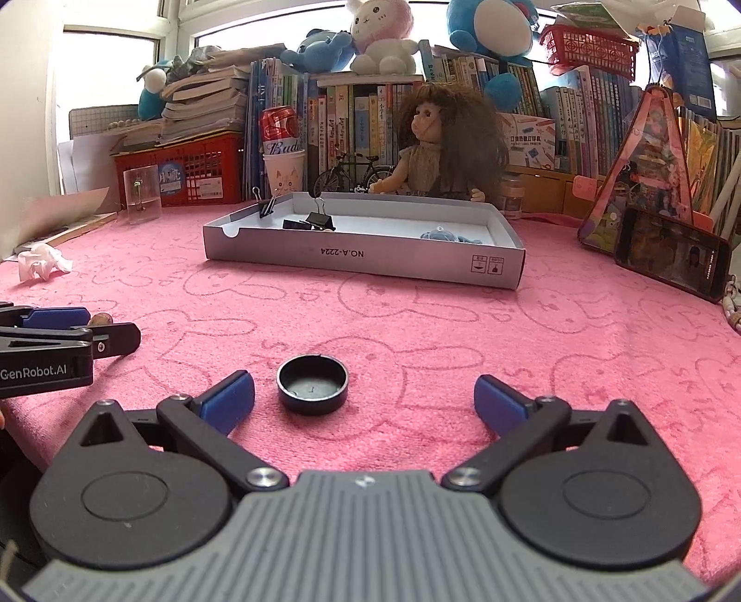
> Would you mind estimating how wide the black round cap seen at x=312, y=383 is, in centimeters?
The estimated width of the black round cap seen at x=312, y=383 is 3.3 centimeters.
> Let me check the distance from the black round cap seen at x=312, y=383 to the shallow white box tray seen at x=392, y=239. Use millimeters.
As the crow flies, the black round cap seen at x=312, y=383 to the shallow white box tray seen at x=392, y=239 is 151 millimeters.
